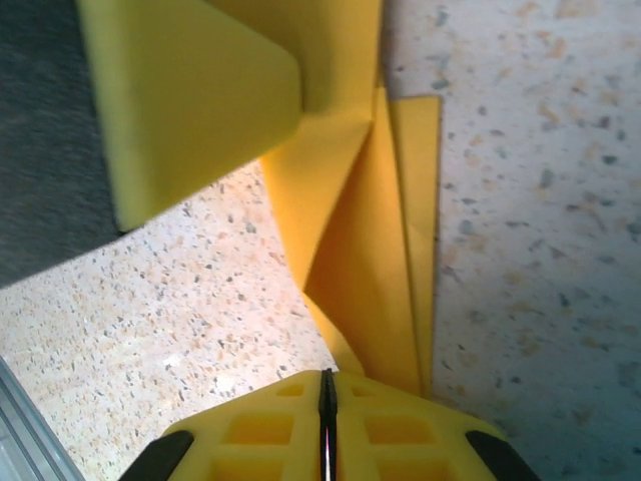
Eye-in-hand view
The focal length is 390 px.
Along the viewing direction, how far away is point <93, 295>?
(1) 11.0 cm (2) 28.2 cm (3) 45.1 cm (4) 17.7 cm
(4) 17.7 cm
hey which is further back, point <245, 127> or point <385, 356>
(1) point <385, 356> (2) point <245, 127>
(1) point <385, 356>
Depth comparison between point <531, 452> and point <161, 251>: which is farther?
(1) point <531, 452> (2) point <161, 251>
(2) point <161, 251>
Does the camera see point <516, 409> from a shorter distance than point <44, 121>?
(1) Yes (2) No
(2) No
